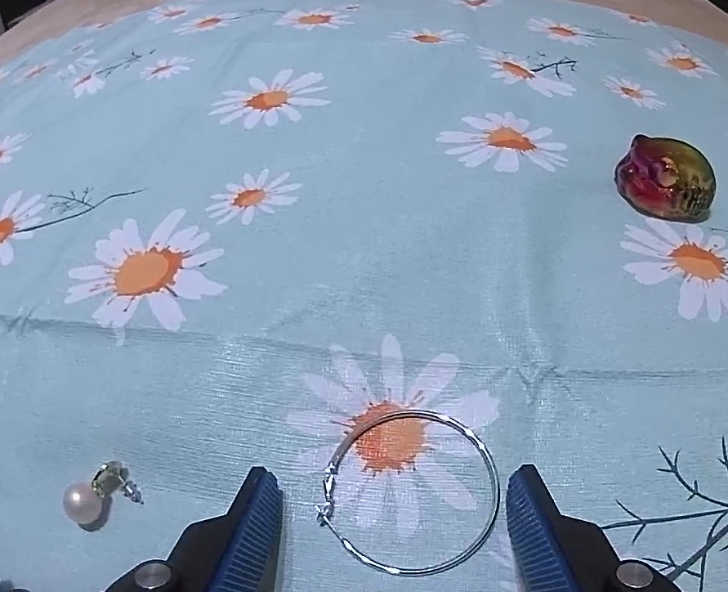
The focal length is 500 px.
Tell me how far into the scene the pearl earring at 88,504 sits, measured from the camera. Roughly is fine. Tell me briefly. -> Its depth is about 0.11 m.
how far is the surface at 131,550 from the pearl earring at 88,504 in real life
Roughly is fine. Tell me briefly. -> 0.02 m
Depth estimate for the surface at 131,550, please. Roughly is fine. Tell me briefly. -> I'd estimate 0.10 m.
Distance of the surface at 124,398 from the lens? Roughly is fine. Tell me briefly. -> 0.13 m or so.
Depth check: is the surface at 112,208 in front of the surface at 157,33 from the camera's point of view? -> Yes
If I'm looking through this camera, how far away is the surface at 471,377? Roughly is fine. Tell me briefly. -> Depth: 0.13 m.
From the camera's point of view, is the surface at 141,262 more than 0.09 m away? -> Yes
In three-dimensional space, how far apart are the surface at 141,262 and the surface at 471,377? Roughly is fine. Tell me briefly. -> 0.12 m or so.
